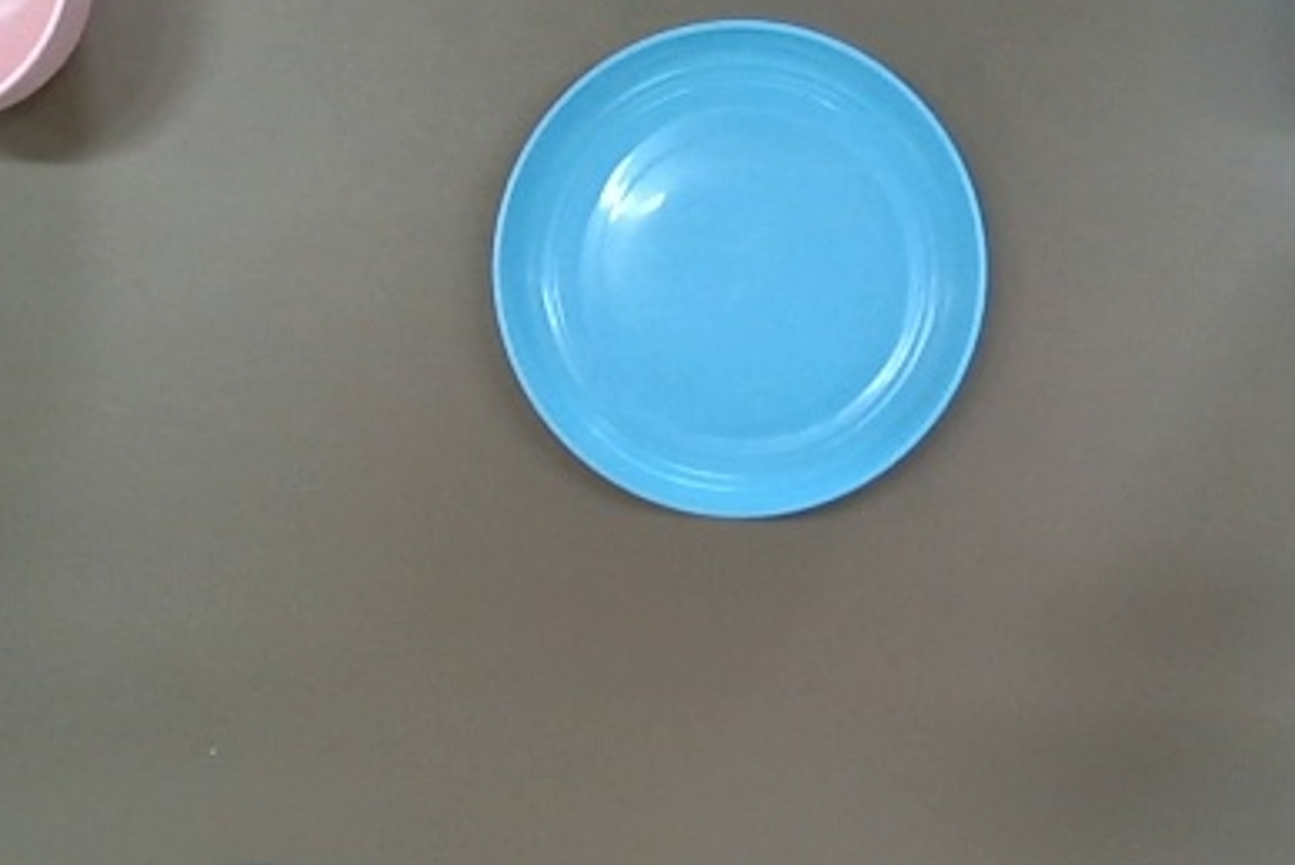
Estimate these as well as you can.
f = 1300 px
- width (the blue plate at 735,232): 20.1 centimetres
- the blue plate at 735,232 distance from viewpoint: 54.0 centimetres
